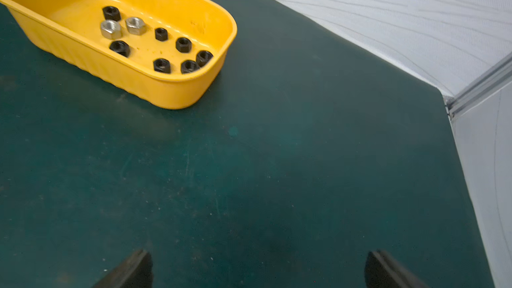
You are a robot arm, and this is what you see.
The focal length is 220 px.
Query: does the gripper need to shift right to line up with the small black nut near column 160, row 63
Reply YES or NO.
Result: NO.
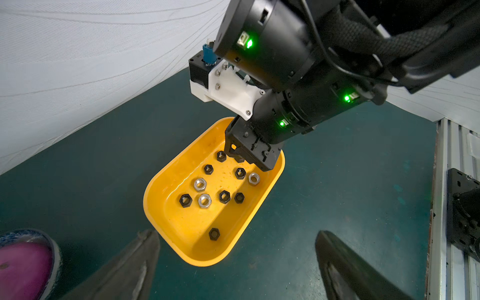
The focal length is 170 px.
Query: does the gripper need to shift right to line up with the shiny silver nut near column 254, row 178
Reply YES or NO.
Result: YES.
